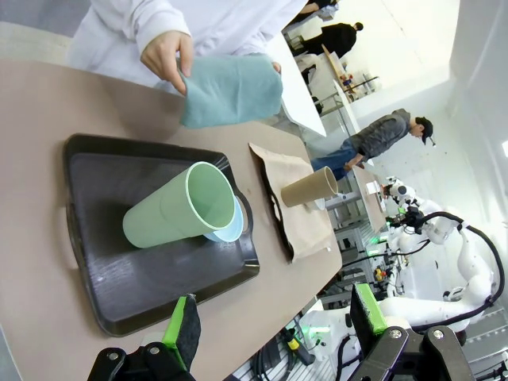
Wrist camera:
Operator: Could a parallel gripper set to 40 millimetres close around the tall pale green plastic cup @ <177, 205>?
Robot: no
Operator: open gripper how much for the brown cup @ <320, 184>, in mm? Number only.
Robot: 69
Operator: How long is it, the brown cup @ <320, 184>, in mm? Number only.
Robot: 175
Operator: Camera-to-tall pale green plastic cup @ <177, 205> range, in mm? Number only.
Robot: 319
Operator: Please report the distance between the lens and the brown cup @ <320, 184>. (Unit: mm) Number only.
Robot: 800
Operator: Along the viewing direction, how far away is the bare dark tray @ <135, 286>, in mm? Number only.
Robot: 385
